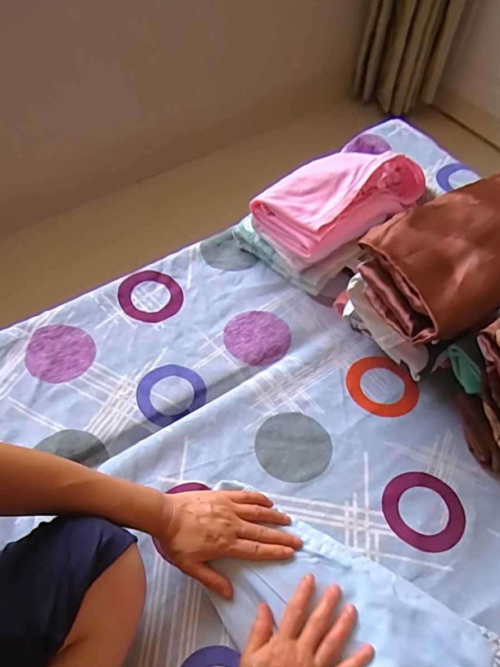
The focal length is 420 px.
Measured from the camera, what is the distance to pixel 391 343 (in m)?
0.516

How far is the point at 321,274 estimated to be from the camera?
0.647 metres

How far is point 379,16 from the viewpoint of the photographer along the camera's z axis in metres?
1.590

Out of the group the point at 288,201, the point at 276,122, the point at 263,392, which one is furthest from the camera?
the point at 276,122

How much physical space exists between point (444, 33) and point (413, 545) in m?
1.580

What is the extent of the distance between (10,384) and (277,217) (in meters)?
0.420

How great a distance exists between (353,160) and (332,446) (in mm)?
395

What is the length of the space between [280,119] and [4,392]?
4.786 feet

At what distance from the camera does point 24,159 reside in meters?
1.262

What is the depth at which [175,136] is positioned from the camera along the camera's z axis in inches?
59.98

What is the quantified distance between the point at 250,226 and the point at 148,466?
395mm

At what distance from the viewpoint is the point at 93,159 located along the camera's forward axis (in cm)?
140.1

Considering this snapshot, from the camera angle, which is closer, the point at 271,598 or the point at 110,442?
the point at 271,598

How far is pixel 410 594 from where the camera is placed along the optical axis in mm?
375

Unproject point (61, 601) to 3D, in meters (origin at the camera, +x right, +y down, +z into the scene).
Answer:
(-0.143, 0.203, 0.280)

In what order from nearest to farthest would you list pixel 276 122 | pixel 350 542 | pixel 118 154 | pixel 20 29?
pixel 350 542
pixel 20 29
pixel 118 154
pixel 276 122

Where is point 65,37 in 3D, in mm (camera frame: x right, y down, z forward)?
(-368, -555, 1038)

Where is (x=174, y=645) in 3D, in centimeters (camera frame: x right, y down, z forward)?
(-7.7, 32.0, 36.6)

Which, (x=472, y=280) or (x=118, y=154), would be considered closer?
(x=472, y=280)

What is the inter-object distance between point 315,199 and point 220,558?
18.88 inches

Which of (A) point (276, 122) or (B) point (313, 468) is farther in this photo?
(A) point (276, 122)

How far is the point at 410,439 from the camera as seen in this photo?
1.672 ft

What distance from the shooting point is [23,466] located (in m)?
0.322
